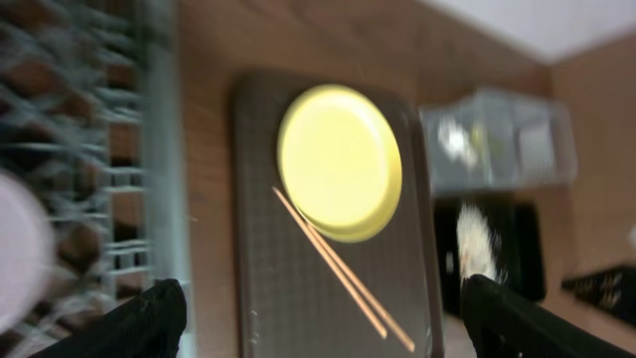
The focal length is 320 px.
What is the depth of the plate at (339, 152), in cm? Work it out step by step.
True span ≈ 20.1 cm
Opposite edges: (314, 88), (365, 239)
Apparent span = √((365 - 314)² + (239 - 88)²) = 159 px
Depth = focal length × true span / apparent span = 320 × 20.1 / 159 = 40.5 cm
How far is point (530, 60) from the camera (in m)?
0.796
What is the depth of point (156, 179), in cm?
28.9
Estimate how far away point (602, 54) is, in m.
0.776
